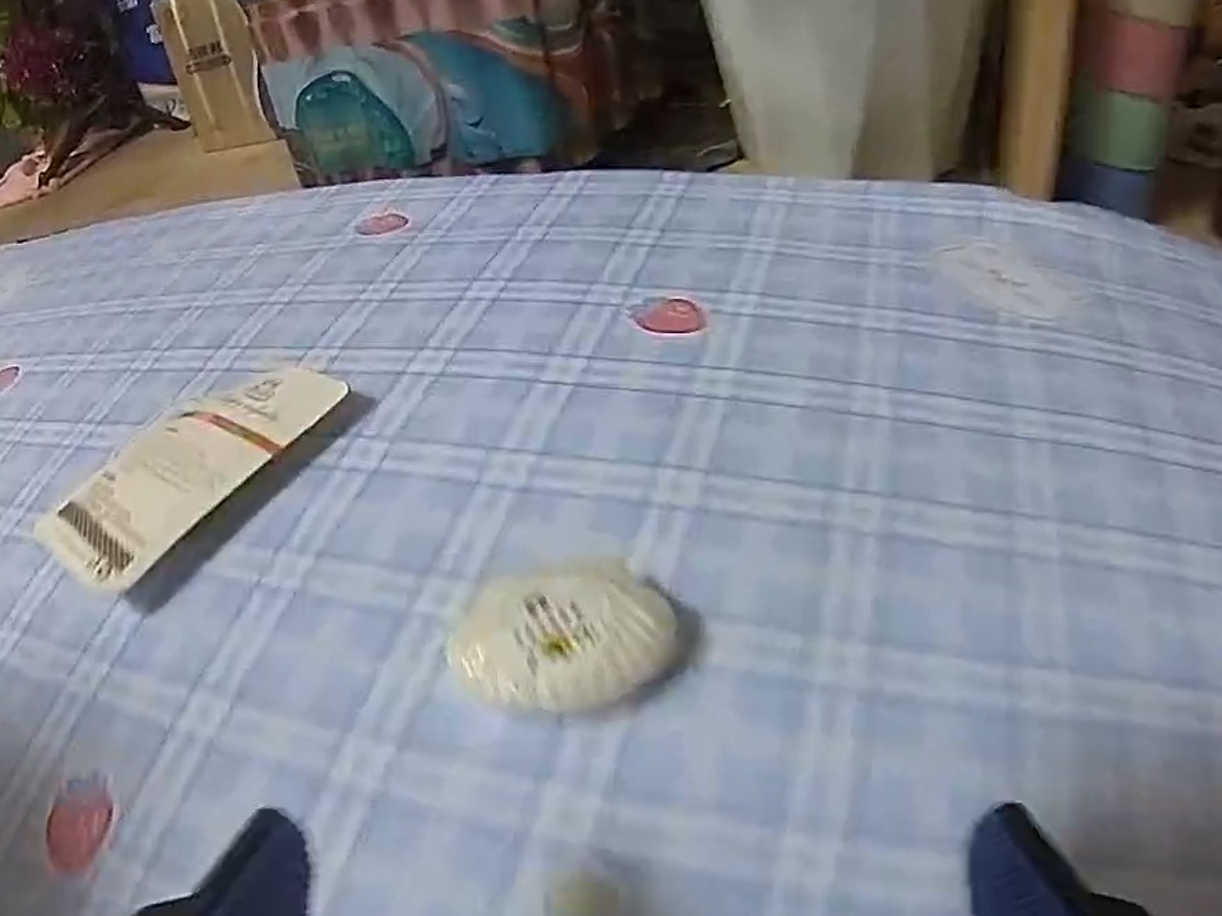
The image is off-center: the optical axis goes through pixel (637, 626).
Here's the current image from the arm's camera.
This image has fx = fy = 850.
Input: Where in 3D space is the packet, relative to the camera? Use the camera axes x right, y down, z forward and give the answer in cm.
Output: (-14.6, -3.6, 24.7)
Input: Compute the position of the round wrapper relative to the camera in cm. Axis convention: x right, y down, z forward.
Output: (-1.7, 1.2, 19.3)
